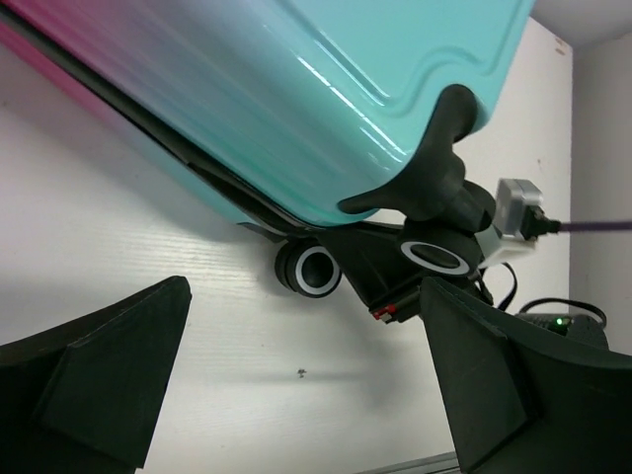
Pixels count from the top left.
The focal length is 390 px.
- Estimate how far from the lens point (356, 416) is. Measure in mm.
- 420 millimetres.
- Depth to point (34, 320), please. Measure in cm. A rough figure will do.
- 28 centimetres.
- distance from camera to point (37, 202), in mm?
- 285 millimetres.
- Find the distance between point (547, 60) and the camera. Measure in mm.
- 676 millimetres.
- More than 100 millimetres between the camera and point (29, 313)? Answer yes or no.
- Yes.
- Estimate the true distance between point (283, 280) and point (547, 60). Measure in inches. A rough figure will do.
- 25 inches.
